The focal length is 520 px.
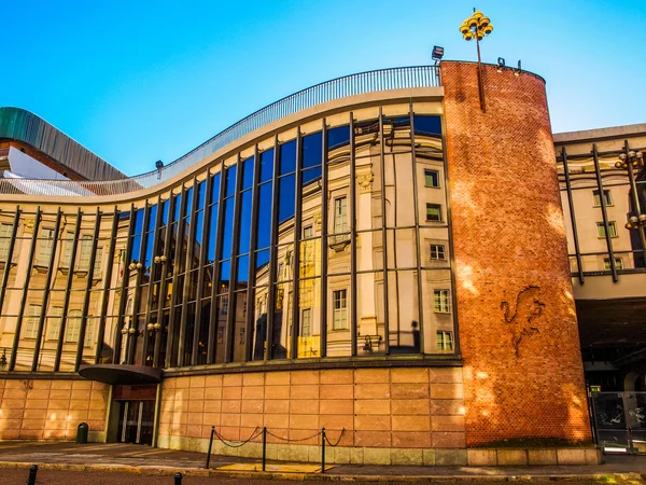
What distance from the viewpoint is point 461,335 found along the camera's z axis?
17.0m

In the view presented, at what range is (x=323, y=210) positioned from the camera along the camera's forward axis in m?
19.7

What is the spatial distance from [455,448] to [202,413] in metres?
10.1

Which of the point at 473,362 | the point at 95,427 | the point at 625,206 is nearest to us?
the point at 473,362

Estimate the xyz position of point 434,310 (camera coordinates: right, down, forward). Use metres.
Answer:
(3.73, 2.29, 17.39)

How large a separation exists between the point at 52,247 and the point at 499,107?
24.7 meters

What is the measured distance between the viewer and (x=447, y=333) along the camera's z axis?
17.2 metres

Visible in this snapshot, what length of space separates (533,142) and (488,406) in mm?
9671

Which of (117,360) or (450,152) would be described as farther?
(117,360)

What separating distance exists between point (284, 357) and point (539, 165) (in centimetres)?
1168

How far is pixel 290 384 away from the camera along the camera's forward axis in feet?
59.7

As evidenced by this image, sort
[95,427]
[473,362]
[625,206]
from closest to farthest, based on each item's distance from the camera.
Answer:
[473,362], [625,206], [95,427]

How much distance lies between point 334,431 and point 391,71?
44.8ft

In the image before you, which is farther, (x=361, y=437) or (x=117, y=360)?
(x=117, y=360)

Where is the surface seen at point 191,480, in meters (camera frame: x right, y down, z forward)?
(-3.41, 6.14, 13.42)

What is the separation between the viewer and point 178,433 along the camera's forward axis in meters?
21.6

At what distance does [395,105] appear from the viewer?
782 inches

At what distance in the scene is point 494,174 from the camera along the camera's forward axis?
1852 cm

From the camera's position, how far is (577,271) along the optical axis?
64.7 ft

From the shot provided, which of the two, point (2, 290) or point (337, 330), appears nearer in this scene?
point (337, 330)

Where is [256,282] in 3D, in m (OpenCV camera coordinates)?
(-2.66, 1.62, 20.84)

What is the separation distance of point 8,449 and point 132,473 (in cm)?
987

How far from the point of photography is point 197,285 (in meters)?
23.5
